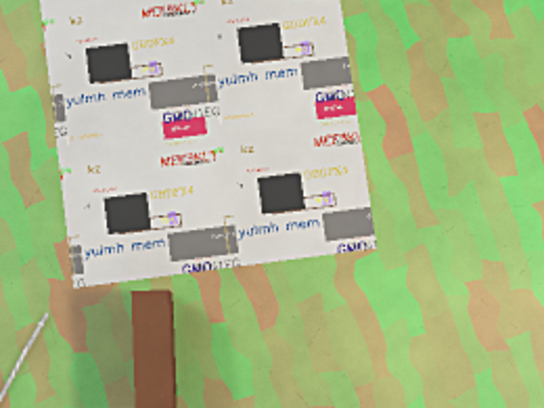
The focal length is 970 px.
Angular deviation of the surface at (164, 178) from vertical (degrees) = 90 deg
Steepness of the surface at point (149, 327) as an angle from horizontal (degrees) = 0 deg
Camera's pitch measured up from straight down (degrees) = 9 deg
